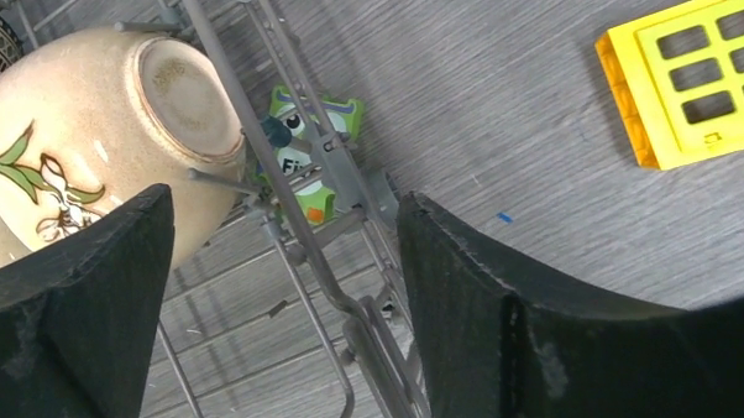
how far is the flower-painted cream bowl at (x=106, y=115) off the gripper centerline, left or right? (Unit: cm)
Left by 6.4 centimeters
The flower-painted cream bowl at (x=106, y=115): how far in front of the fingers, along the direction the hand points? (Unit: cm)
Approximately 4.8 centimeters
